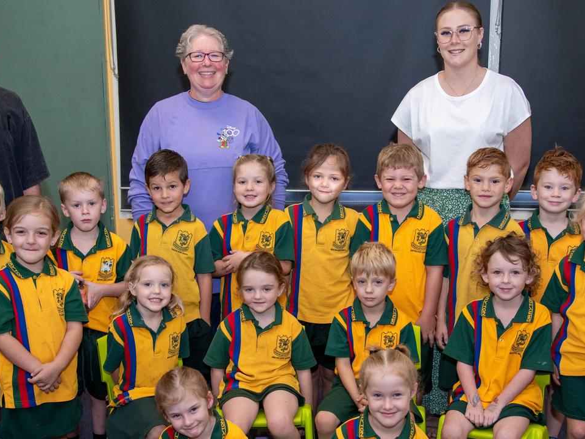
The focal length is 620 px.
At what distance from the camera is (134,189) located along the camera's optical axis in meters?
2.88

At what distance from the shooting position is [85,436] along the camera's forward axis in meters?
2.88

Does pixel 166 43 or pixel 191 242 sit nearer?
pixel 191 242

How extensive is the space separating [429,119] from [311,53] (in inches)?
45.3

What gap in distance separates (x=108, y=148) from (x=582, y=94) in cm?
287

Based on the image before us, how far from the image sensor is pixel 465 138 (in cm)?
279

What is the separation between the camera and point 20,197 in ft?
7.66

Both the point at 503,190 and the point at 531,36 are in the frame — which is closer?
the point at 503,190

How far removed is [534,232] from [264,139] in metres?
1.29

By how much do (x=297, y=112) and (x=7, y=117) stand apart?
1726 mm

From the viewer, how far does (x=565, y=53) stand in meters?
3.67

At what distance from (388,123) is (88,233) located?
6.50ft

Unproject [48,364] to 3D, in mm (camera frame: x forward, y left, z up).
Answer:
(2215, 891, -531)

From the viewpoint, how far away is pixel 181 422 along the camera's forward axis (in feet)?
6.53

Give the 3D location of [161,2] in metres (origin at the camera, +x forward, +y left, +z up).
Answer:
(3.65, 0.78, 1.29)

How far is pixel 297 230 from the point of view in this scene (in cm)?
276

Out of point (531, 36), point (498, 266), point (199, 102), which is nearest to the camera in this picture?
point (498, 266)

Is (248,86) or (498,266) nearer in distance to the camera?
(498,266)

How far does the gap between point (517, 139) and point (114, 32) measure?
7.86ft

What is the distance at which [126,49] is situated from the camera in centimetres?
374

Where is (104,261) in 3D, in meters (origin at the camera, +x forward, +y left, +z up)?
(2.62, 0.81, -0.18)

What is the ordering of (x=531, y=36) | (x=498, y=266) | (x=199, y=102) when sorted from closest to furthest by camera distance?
(x=498, y=266) < (x=199, y=102) < (x=531, y=36)

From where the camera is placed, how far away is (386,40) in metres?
3.68
